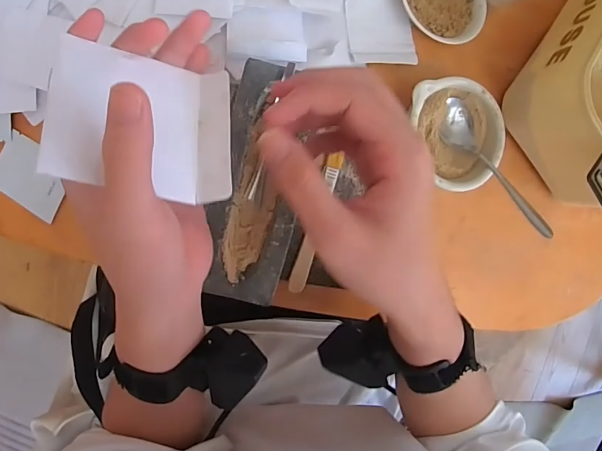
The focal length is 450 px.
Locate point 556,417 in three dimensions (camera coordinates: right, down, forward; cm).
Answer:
(83.5, 64.7, 116.4)

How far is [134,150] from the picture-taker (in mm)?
146

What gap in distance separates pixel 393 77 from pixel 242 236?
20.1 cm

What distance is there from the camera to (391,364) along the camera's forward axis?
280 millimetres

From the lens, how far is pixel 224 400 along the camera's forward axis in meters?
0.299

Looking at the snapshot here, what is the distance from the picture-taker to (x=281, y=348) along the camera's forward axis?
1.362 feet

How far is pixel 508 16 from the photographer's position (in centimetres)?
40.6

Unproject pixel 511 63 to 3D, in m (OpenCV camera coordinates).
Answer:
(0.230, -0.155, 0.412)

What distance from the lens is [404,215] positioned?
19.8 cm

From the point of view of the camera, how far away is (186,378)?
270mm

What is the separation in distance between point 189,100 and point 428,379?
0.721 ft

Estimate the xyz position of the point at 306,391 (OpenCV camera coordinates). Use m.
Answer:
(0.011, 0.155, 0.398)

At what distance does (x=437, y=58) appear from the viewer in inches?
15.30

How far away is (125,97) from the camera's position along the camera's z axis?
0.138 metres
